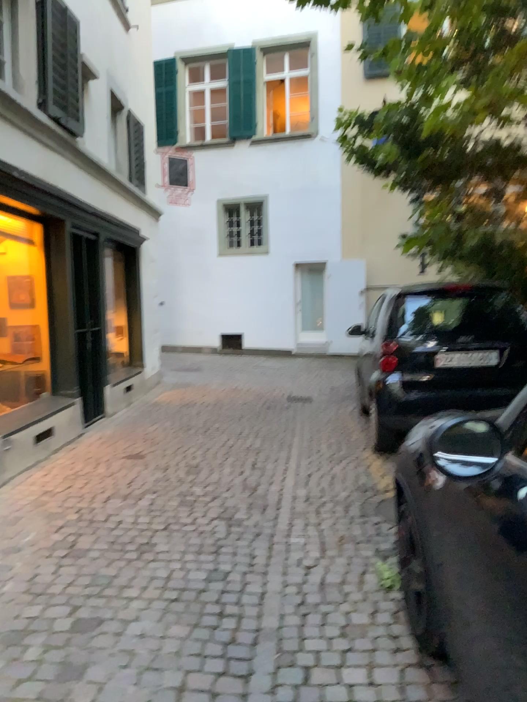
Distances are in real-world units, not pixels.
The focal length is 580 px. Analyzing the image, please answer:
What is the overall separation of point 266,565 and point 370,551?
1.86ft

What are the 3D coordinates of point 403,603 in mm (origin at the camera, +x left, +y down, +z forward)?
(-611, 1127, 2529)

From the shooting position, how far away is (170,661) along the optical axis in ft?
7.25

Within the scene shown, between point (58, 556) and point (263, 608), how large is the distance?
1.19 meters

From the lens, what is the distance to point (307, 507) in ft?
12.5

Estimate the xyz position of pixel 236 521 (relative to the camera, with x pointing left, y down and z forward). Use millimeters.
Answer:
(161, 1087, 3568)

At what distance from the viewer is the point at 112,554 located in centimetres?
310

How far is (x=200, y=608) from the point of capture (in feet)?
8.42

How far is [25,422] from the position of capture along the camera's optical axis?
15.4 feet

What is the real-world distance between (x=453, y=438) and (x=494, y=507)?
18 centimetres

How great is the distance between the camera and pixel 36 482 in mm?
4223

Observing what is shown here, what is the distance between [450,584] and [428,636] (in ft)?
1.91

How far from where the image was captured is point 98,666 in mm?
2172

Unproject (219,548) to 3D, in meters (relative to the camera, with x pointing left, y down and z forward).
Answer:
(0.23, 1.12, 3.17)

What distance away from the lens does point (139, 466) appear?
4.70 metres

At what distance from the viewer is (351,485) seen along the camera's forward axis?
4207mm
